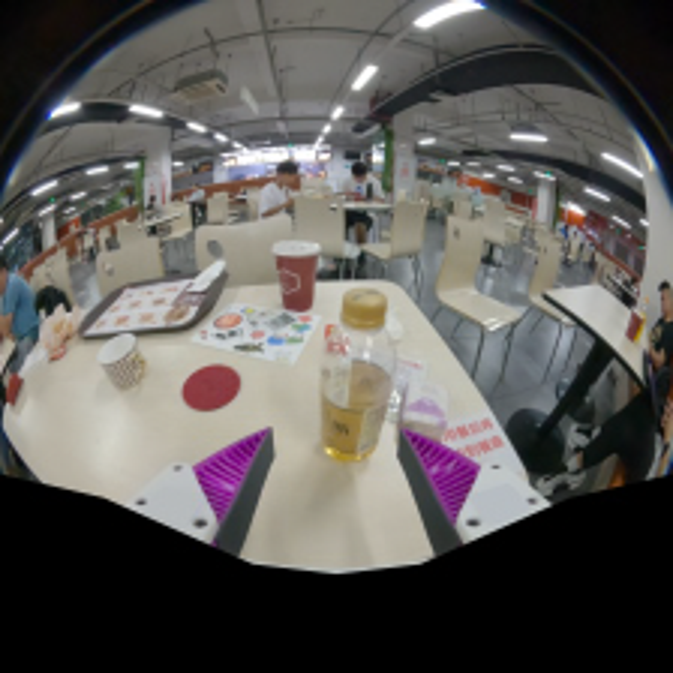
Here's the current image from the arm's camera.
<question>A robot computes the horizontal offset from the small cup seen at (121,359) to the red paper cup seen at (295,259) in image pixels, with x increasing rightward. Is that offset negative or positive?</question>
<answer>positive</answer>
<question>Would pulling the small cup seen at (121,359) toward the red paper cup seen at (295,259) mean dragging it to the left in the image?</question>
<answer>no</answer>
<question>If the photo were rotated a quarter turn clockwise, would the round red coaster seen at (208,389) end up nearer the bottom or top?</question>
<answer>top</answer>
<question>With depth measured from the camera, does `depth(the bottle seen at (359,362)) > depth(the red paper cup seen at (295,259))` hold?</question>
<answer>no</answer>
